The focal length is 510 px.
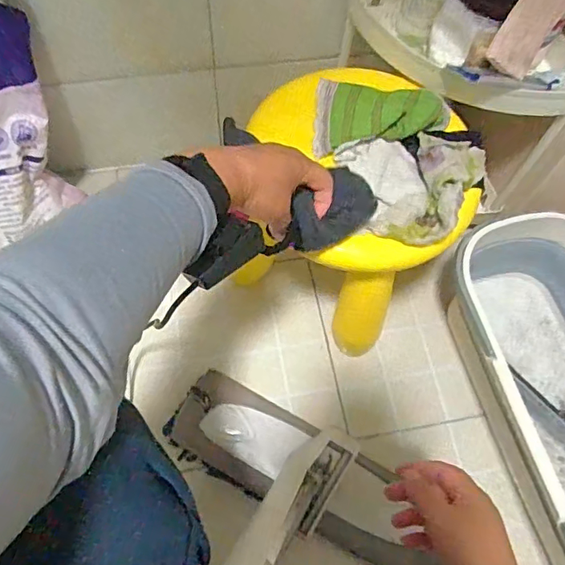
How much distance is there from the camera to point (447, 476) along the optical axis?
0.462 meters

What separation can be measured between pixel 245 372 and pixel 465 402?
33.3cm

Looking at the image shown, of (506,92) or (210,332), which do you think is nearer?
(506,92)

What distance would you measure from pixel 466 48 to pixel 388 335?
42.1cm

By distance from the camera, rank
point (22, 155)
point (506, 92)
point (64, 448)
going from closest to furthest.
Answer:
point (64, 448) < point (506, 92) < point (22, 155)

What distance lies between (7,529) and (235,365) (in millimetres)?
563

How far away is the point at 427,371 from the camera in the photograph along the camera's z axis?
2.618ft

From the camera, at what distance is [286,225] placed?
20.09 inches

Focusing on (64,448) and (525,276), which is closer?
(64,448)

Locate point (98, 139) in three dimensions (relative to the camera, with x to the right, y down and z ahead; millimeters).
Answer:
(-286, -223, 798)

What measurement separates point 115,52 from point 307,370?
0.536 meters

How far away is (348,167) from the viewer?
57.1cm

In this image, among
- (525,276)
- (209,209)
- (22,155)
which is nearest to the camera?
(209,209)

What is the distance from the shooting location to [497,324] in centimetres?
78.1

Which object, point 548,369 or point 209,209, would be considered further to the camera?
point 548,369

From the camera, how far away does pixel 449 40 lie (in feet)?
2.013

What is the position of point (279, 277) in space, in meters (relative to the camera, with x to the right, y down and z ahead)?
(-0.004, -0.008, 0.815)

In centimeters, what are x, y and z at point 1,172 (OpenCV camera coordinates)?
(-40.3, -15.8, 73.5)

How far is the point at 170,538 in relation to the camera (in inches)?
11.96

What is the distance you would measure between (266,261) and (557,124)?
44.3 centimetres

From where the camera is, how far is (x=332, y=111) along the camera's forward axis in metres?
0.607

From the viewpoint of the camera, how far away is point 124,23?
2.291 feet

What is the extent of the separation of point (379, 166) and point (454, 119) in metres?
0.133
